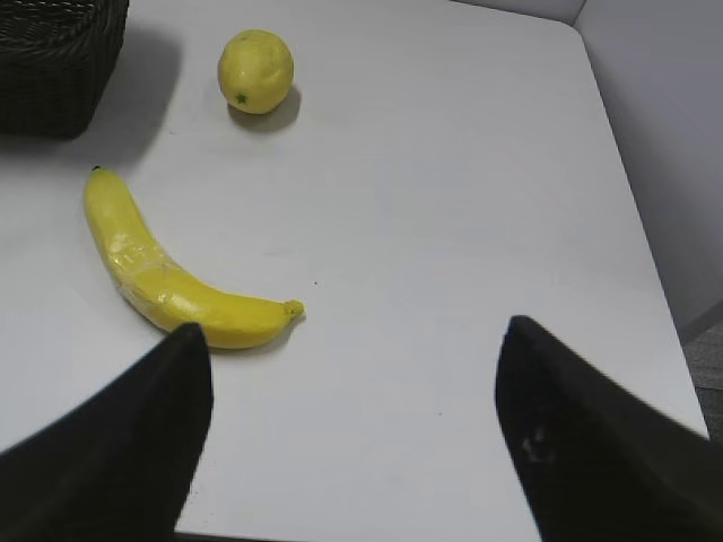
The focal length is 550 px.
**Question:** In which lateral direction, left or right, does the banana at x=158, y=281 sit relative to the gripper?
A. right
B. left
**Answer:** B

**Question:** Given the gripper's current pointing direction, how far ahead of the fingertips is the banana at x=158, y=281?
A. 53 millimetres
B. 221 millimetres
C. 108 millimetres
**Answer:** B

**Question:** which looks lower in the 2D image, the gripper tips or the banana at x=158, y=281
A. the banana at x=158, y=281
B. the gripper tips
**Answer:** B

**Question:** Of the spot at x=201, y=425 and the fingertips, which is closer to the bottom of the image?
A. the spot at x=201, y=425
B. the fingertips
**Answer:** A

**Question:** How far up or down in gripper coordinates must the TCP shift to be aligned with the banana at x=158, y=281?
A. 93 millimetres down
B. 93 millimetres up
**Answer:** A

